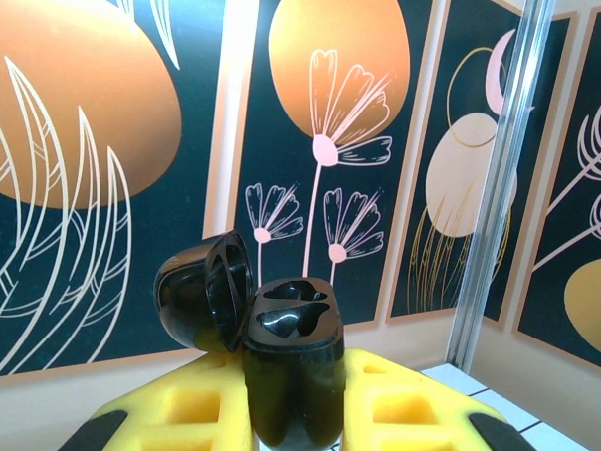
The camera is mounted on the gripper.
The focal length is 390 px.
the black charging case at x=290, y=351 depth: 6.8 centimeters
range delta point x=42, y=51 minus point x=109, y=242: -7.7 centimeters
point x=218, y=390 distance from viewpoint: 6.9 centimeters
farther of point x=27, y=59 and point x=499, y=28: Point x=499, y=28
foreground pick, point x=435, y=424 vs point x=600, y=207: Point x=435, y=424
